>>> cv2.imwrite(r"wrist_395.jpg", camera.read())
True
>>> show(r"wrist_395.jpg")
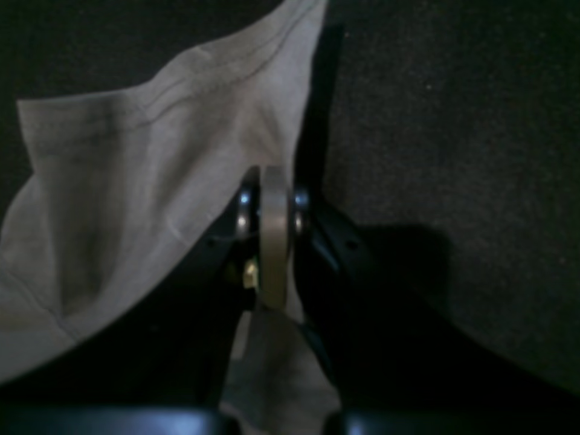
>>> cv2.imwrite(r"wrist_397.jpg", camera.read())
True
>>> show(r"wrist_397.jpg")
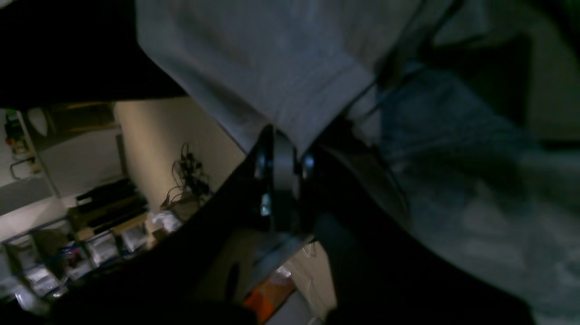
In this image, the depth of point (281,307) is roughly 1828 mm.
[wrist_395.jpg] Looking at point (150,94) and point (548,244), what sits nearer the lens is point (548,244).
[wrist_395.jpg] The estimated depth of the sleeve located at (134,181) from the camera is 141 mm.
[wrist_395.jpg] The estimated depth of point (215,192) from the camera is 131 mm.
